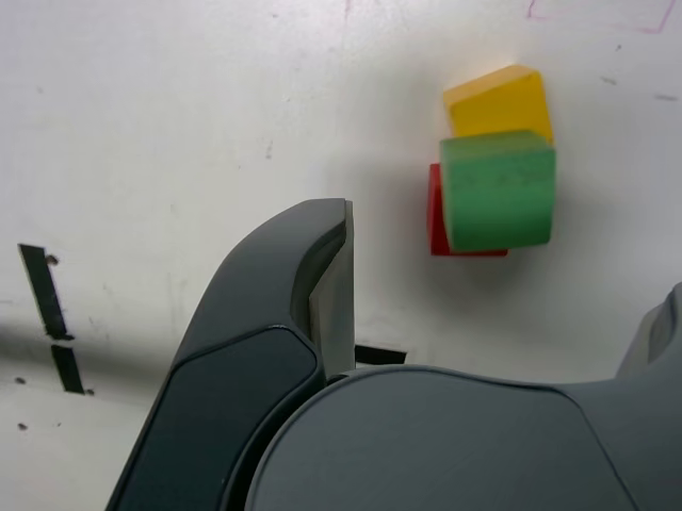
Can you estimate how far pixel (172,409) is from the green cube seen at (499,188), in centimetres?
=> 13.9 centimetres
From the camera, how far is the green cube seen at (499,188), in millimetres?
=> 161 millimetres
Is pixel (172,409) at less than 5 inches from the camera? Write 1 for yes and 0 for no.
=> 1
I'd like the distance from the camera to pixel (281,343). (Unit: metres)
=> 0.075 metres
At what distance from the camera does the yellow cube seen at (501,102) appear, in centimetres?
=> 18.6 centimetres
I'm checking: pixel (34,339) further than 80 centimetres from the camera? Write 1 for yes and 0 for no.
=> 0
